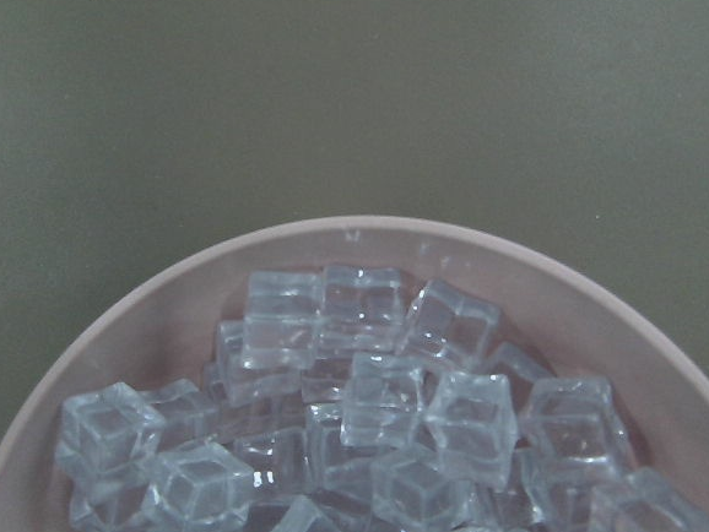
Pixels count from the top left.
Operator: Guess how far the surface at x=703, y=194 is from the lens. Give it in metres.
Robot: Somewhere near 0.237m.
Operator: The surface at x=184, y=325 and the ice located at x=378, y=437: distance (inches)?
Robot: Around 3.0in, point to point.
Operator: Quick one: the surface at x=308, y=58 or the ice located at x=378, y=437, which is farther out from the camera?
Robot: The more distant is the surface at x=308, y=58.
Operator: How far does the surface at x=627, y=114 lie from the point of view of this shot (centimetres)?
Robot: 25.0cm or so.
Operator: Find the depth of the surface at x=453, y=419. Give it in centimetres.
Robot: It's 16.6cm away.
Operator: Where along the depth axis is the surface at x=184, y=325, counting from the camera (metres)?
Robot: I'd say 0.195m.
